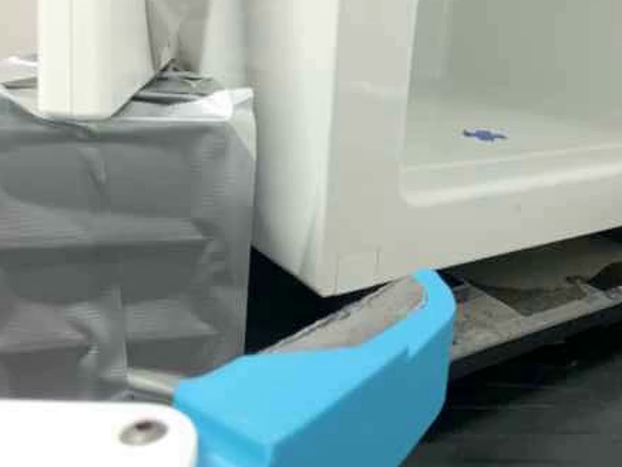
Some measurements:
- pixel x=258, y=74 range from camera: 242 mm
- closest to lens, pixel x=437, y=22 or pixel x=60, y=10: Pixel x=60, y=10
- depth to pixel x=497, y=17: 540 mm
